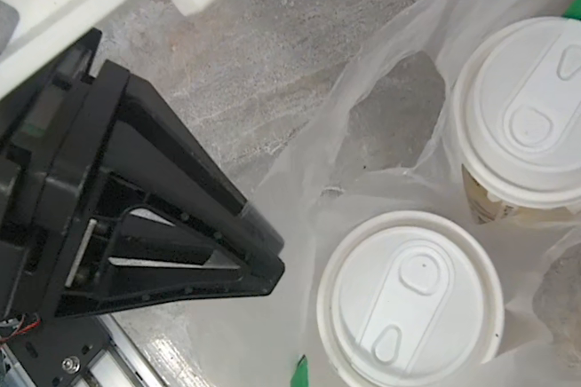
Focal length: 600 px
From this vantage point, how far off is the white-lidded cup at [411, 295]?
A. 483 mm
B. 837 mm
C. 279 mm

C

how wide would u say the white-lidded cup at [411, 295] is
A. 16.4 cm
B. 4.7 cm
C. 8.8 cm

C

